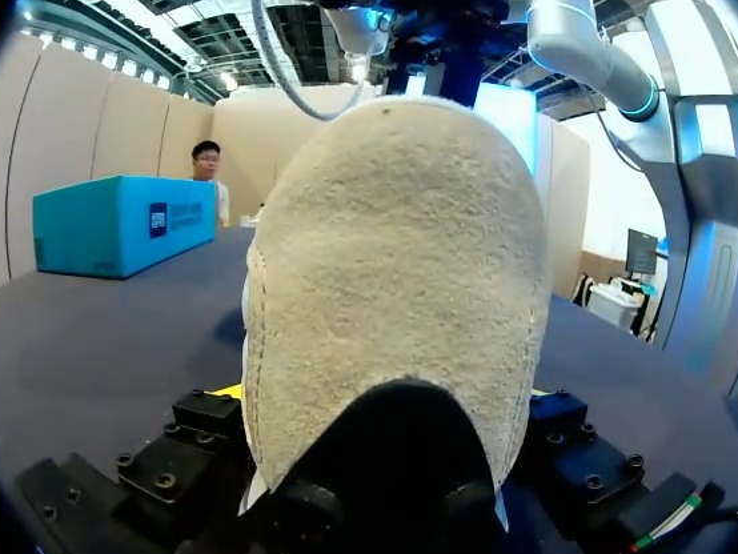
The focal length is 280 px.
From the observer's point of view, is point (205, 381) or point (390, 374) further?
point (205, 381)

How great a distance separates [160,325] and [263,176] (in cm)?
233.3

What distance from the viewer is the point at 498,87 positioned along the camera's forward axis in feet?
4.882

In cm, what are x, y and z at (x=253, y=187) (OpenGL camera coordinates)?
(-101.6, 78.0, -223.7)

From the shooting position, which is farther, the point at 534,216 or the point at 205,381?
the point at 205,381

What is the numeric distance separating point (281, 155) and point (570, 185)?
272.6cm

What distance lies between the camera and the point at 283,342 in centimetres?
5.5

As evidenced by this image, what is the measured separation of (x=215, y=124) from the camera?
7.175 ft

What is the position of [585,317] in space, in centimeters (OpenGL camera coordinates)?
(27.6, -5.4, -28.1)

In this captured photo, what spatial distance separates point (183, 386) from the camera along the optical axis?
0.132 m

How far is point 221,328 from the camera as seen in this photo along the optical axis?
0.686 feet

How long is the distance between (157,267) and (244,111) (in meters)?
2.483

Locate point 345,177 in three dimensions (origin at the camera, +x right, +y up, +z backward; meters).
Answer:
(-0.005, 0.021, -0.056)

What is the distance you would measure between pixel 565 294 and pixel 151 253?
3192 mm

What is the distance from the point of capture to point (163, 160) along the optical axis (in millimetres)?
1875

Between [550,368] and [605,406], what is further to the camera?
[550,368]

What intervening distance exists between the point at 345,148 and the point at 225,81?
6474 millimetres

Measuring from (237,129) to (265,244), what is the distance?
277.6 cm

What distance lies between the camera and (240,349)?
184 millimetres

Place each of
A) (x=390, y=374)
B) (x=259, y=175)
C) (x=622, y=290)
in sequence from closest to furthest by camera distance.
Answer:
(x=390, y=374) < (x=622, y=290) < (x=259, y=175)

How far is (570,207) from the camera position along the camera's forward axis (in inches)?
86.44

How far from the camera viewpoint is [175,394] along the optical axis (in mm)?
123

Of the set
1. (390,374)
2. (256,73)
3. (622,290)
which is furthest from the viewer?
(256,73)
